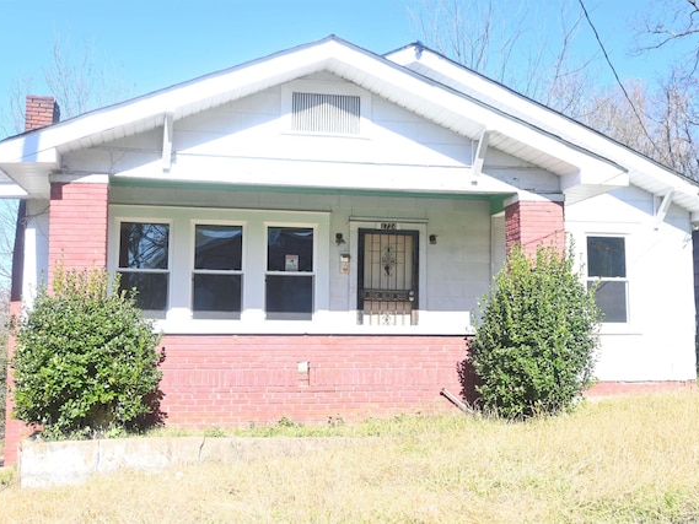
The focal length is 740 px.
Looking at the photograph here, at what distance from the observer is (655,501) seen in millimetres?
5705

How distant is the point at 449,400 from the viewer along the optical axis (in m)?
10.2

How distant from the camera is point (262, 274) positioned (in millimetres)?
11434

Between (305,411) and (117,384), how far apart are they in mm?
2671

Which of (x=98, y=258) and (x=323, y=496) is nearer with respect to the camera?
(x=323, y=496)

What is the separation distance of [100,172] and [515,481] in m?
6.17

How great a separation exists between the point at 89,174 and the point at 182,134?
1.25 meters

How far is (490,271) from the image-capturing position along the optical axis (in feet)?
39.6

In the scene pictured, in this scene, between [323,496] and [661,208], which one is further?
[661,208]

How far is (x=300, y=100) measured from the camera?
9.87 meters

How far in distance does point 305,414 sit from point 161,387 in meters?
1.92

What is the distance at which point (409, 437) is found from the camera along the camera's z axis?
8.30 metres

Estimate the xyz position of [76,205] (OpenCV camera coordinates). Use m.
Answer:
(-3.37, -0.70, 9.19)

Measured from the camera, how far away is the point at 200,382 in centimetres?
968

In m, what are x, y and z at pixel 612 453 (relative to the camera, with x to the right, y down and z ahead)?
(2.46, 1.79, 6.89)

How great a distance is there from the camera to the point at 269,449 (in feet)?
27.1

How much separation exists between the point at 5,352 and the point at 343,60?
31.5 ft

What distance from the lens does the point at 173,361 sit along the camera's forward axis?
963 centimetres

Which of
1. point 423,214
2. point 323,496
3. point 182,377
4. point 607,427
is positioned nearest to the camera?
point 323,496

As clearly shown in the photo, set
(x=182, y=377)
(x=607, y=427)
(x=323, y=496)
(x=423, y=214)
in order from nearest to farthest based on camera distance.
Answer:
1. (x=323, y=496)
2. (x=607, y=427)
3. (x=182, y=377)
4. (x=423, y=214)

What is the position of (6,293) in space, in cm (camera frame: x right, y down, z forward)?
(-964, 90, 2095)

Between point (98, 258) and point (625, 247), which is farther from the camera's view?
point (625, 247)

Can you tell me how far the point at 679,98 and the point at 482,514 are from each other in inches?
903
